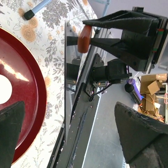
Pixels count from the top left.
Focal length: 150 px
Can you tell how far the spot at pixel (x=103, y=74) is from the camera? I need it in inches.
23.1 inches

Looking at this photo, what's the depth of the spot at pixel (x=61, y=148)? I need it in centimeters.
44.9 centimeters

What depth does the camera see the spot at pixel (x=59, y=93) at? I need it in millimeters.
469 millimeters

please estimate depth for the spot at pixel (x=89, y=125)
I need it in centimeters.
57.5 centimeters

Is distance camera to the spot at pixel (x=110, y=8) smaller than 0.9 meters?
Yes

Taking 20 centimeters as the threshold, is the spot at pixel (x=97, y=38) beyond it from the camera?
Yes

